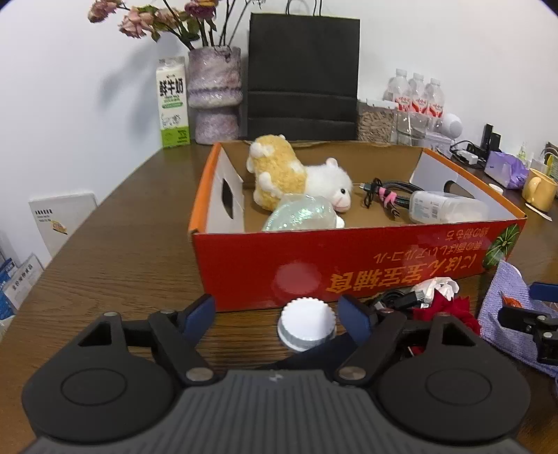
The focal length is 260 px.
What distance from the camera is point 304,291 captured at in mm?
183

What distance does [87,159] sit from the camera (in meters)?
0.686

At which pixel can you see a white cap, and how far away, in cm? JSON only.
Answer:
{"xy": [307, 323], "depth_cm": 16.4}

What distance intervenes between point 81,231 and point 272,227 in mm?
271

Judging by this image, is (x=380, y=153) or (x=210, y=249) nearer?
(x=210, y=249)

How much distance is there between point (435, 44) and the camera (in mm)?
517

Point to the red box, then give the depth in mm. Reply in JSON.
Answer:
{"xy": [349, 276], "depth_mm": 179}

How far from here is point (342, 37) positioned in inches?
17.78

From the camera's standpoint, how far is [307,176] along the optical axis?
0.956 ft

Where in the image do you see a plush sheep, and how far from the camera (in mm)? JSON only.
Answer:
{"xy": [300, 178], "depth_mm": 283}

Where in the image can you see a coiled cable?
(384, 196)

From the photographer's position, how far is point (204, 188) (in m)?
0.199

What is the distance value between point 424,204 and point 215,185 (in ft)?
0.746

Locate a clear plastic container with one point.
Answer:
(446, 208)

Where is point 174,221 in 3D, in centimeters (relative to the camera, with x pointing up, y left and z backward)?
(1.5, 12.4, -29.9)

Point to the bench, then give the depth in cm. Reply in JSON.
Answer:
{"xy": [115, 251], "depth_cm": 24.8}

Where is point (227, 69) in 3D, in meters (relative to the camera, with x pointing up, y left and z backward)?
(0.369, 0.110, -0.494)

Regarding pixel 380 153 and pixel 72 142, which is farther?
pixel 72 142

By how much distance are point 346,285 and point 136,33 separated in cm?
56.6

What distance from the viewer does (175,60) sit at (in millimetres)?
503

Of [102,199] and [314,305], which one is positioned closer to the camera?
[314,305]

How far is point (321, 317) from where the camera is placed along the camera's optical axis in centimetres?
16.7

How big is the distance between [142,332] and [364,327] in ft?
0.296
